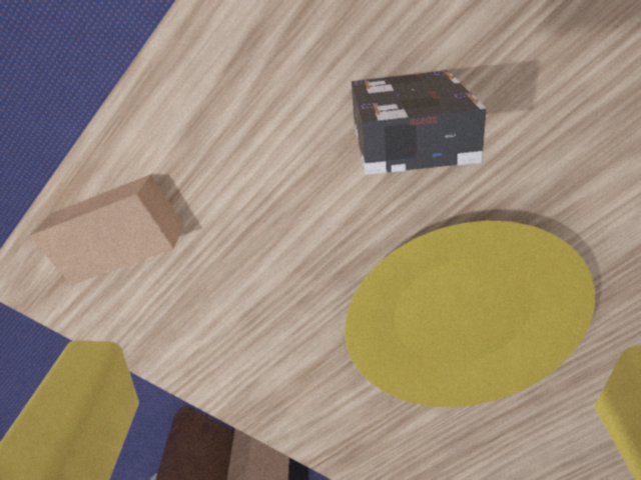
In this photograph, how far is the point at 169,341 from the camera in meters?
0.467

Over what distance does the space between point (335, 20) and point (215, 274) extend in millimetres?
232

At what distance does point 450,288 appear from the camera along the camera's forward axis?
0.431 meters

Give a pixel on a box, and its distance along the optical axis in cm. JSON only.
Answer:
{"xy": [417, 122], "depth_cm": 25.8}

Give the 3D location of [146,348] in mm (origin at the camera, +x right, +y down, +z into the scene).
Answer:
(-173, 108, 472)

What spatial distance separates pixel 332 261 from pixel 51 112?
110.1 centimetres

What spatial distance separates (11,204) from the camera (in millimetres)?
1341

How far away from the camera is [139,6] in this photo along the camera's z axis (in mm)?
1075

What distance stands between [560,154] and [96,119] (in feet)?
1.152

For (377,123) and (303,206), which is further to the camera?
(303,206)

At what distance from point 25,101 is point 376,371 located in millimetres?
1173

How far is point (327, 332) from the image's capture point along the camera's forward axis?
0.463m

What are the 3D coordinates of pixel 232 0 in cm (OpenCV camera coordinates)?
(-5.7, -15.5, 30.6)

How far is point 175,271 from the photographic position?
0.422 meters

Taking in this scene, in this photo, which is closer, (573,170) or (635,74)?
(635,74)

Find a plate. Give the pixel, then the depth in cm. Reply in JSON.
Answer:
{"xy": [470, 314], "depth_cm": 44.8}

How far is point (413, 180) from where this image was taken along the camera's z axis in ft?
1.236

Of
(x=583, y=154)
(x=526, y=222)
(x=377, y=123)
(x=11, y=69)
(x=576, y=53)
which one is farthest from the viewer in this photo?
(x=11, y=69)

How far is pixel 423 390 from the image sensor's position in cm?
48.6
